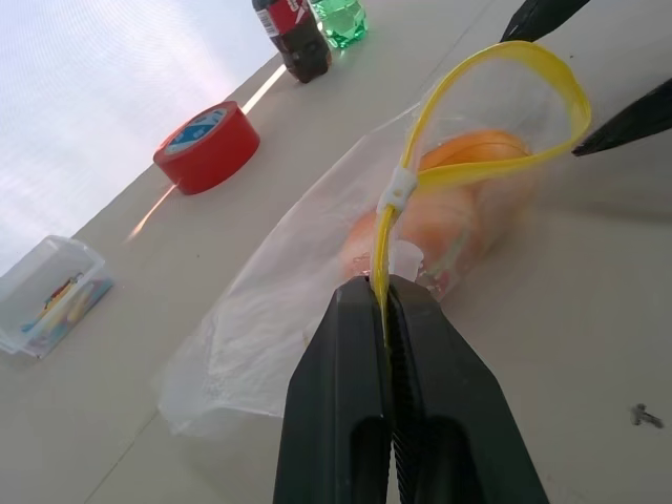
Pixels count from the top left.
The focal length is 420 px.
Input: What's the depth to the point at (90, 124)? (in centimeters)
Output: 65.7 centimeters
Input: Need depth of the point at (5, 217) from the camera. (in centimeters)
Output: 60.9 centimeters
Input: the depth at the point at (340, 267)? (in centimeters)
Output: 18.3 centimeters
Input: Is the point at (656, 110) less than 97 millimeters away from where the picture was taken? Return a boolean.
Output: False
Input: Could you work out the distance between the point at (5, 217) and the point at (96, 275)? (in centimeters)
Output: 33.8 centimeters
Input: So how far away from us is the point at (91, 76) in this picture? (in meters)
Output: 0.647 meters
